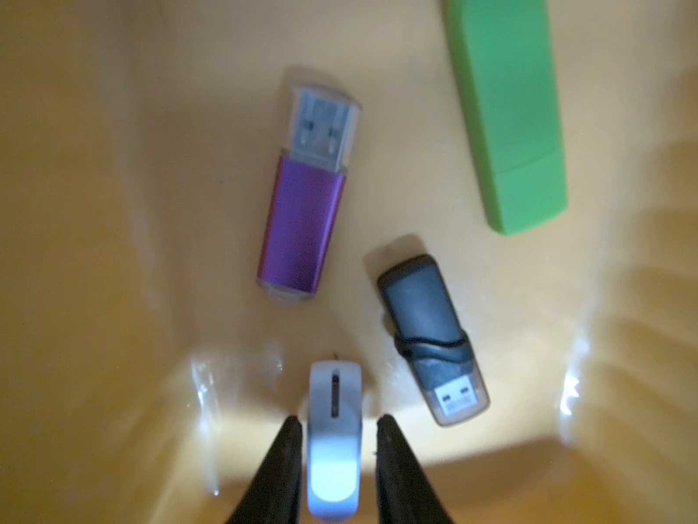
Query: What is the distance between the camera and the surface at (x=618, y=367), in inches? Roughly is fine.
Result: 4 in
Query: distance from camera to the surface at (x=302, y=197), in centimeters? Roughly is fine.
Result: 8 cm
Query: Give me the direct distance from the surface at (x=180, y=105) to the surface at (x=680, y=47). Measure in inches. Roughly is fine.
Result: 5 in
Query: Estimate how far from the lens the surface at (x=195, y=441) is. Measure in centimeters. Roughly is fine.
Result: 10 cm
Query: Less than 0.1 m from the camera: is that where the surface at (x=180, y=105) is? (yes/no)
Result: yes
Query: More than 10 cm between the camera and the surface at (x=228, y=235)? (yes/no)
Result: no
